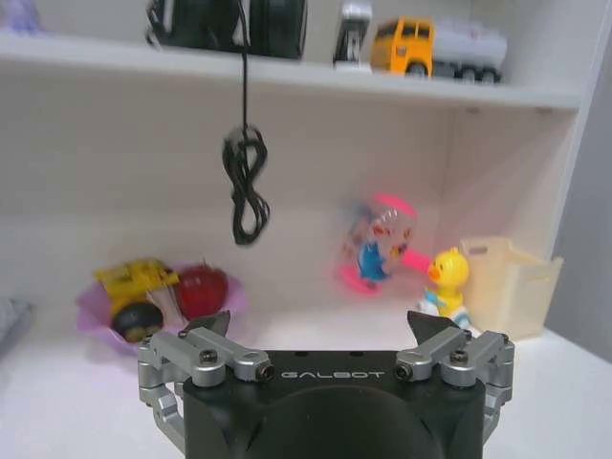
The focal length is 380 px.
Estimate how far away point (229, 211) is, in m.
0.62
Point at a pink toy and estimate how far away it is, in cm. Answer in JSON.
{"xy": [379, 243], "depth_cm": 62.3}
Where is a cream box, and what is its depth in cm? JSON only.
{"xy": [506, 281], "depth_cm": 50.5}
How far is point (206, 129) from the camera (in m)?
0.57
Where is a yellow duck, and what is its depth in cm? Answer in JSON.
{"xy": [447, 279], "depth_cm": 53.8}
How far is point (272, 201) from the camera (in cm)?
63.9
